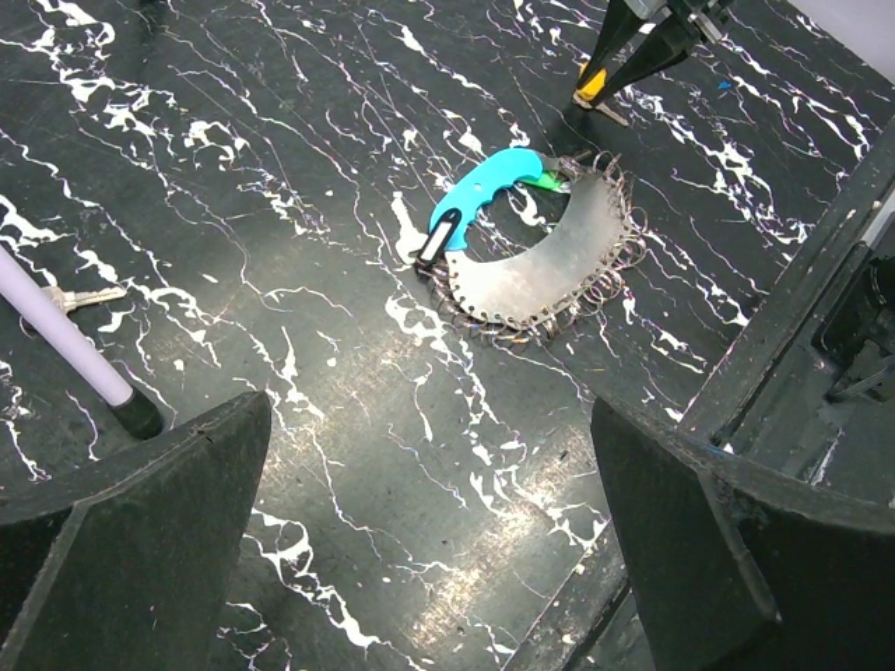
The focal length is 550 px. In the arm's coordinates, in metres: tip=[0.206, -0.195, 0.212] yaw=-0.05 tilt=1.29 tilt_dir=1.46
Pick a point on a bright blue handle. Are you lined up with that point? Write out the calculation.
Bright blue handle: at (513, 164)
Where the gripper would land if lowered vertically: (367, 497)
Offset right in the picture ~ 0.096 m
Offset up in the picture ~ 0.247 m
Picture right, in the arm's axes = (cos(yaw), sin(yaw)) = (cos(-0.05), sin(-0.05)) = (0.999, -0.050)
Picture up, in the arm's axes = (-sin(yaw), cos(yaw)) = (0.050, 0.999)
Move = offset right * picture right + offset up * picture up = 0.096 * (0.999, -0.050) + 0.247 * (0.050, 0.999) = (0.108, 0.242) m
New position = tip + move = (0.206, -0.195) + (0.108, 0.242) = (0.314, 0.047) m
Length of the move = sqrt(0.108**2 + 0.242**2) = 0.265 m
Lined up (within 0.02 m)? 0.265 >= 0.02, so no
